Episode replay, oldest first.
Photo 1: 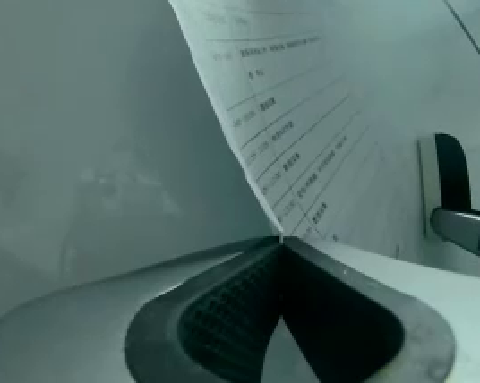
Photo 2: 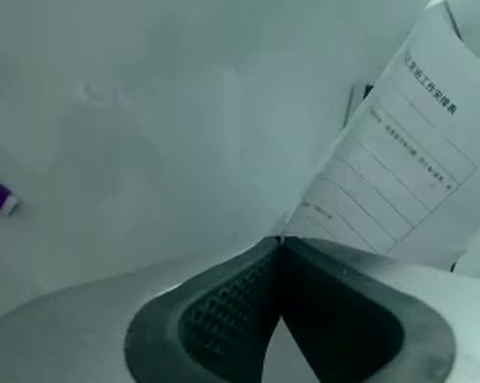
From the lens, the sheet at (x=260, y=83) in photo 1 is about 142 mm away.
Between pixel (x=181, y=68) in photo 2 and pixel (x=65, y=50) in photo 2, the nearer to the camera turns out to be pixel (x=65, y=50) in photo 2.
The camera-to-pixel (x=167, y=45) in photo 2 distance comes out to 183 mm.
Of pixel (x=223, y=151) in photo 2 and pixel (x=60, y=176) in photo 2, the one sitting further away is pixel (x=223, y=151) in photo 2.
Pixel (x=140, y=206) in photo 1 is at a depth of 121 mm.
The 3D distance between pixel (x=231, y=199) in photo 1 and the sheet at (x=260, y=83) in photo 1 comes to 66 mm.
